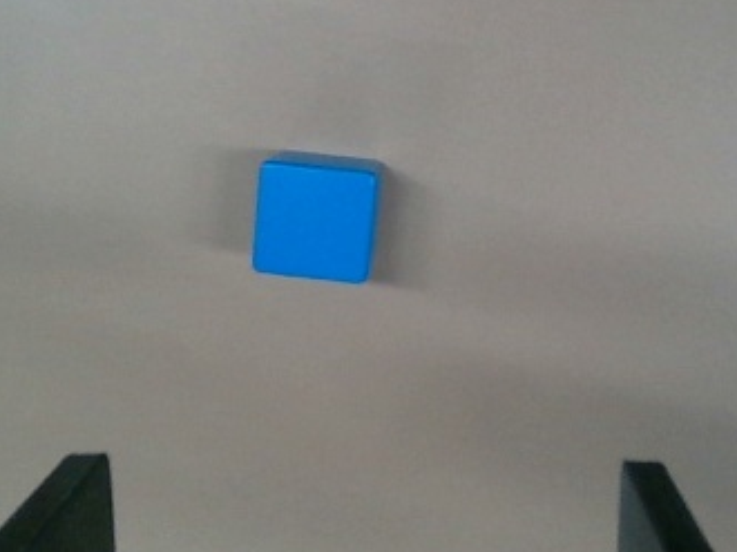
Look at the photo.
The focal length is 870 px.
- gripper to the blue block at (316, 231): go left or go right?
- Left.
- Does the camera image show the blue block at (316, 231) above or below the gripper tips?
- Above.
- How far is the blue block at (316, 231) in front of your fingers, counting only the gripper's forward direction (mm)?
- 207 millimeters.
